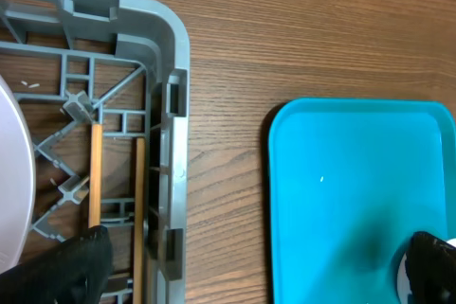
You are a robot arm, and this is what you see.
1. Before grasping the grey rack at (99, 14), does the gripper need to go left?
Yep
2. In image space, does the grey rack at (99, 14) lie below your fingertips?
Nope
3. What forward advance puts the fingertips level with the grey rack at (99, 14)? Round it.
13 cm
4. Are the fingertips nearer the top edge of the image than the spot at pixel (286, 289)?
Yep
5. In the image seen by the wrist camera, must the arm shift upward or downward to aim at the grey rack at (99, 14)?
Up
